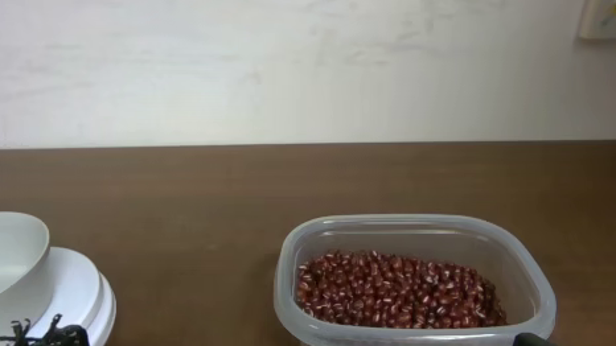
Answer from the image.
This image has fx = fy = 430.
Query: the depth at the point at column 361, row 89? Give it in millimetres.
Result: 597
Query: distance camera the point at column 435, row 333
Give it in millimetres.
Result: 218
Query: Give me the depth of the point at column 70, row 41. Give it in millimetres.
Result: 576
